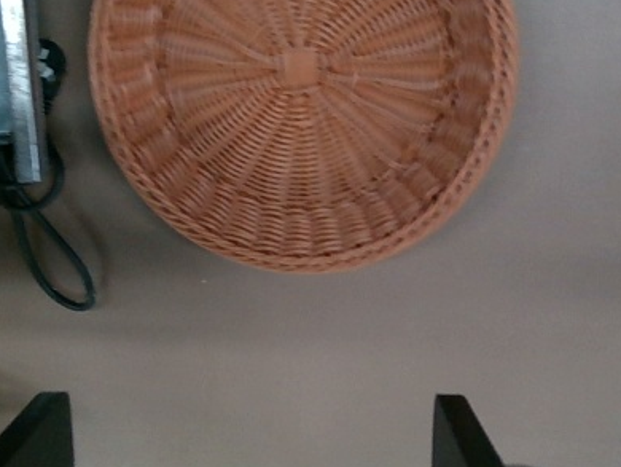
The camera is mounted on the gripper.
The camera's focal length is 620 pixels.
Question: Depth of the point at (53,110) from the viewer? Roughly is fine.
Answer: 495 mm.

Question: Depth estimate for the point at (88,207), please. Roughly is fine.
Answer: 522 mm.

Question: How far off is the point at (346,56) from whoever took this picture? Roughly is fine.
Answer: 453 mm.

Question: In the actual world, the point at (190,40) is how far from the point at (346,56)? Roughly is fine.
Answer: 118 mm.

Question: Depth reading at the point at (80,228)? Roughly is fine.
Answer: 529 mm.

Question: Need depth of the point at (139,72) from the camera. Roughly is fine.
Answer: 452 mm.

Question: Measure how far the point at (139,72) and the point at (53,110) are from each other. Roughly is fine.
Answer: 94 mm.

